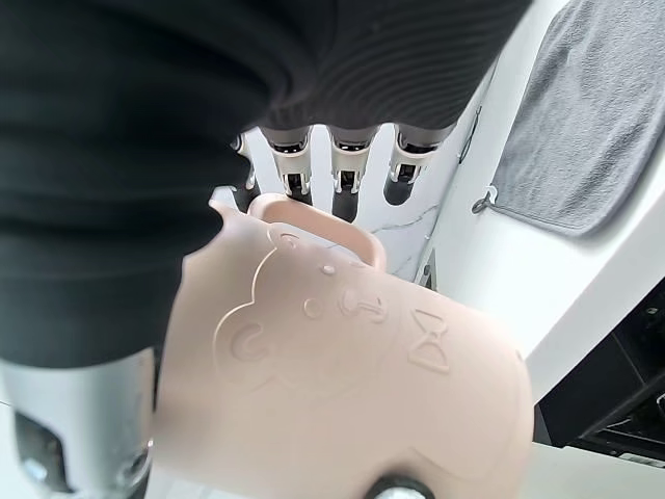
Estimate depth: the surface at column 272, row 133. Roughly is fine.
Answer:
Approx. 13 centimetres.
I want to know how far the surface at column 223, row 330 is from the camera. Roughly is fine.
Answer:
Approx. 9 centimetres.
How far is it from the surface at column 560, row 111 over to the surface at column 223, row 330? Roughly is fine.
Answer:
Approx. 36 centimetres.
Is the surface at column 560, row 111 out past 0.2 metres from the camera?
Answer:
Yes.
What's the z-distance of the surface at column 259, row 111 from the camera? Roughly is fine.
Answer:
Approx. 7 centimetres.
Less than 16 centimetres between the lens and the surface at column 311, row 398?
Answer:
Yes.
